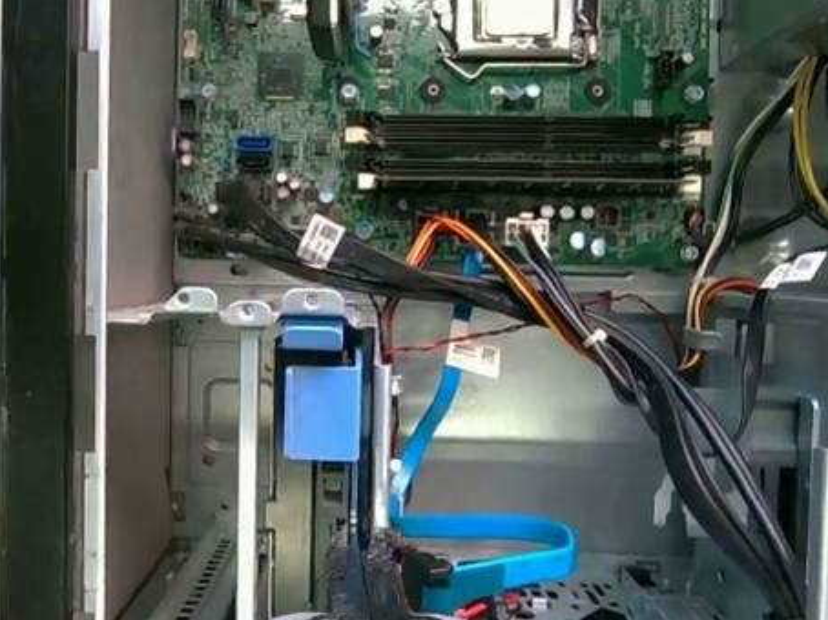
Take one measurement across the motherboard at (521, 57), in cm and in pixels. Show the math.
Real size ≈ 24.3 cm
Endpoints: (180, 53), (709, 60)
Size in the image = √((709 - 180)² + (60 - 53)²) = 529 px
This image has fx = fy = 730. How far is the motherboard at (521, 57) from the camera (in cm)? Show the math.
Distance = focal length × real size / size in the image = 730 × 24.3 / 529 = 33.5 cm
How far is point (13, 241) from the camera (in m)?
0.188
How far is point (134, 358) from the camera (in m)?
0.300
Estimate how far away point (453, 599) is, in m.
0.172
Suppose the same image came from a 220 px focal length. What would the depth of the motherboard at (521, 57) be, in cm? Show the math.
Distance = focal length × real size / size in the image = 220 × 24.3 / 529 = 10.1 cm
